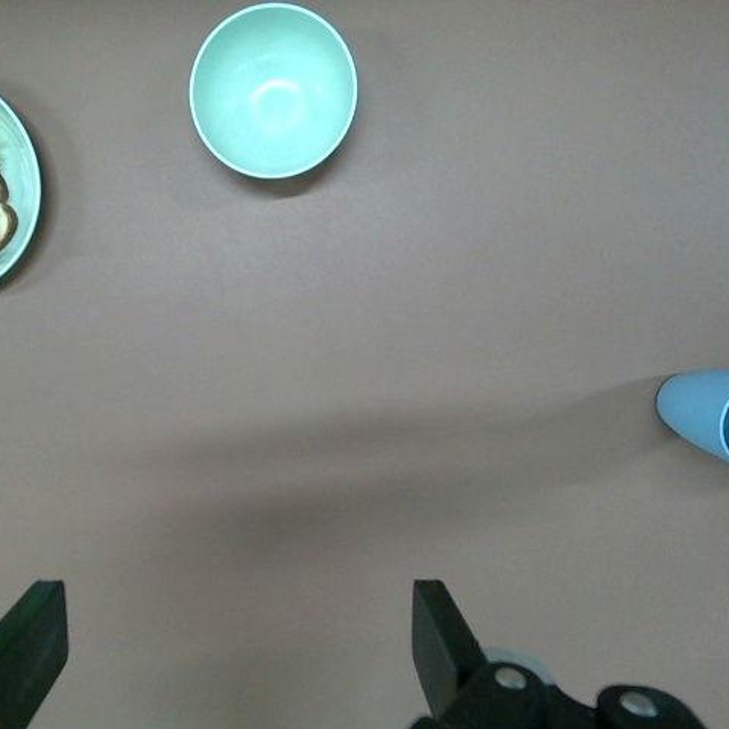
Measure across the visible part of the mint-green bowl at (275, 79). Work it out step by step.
Actual size ~ 13.3 cm
Edge pixels: (190, 90), (356, 90)
Size in pixels = 356 - 190 = 166 px
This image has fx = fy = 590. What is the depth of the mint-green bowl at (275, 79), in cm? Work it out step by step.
Distance from the camera = focal length * actual size / size in pixels = 590 * 13.3 / 166 = 47.3 cm
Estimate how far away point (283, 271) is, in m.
0.535
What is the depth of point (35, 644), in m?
0.132
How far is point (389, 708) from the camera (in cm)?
58.5
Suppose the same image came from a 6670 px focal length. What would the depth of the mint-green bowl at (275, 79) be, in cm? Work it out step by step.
Distance from the camera = focal length * actual size / size in pixels = 6670 * 13.3 / 166 = 534.4 cm
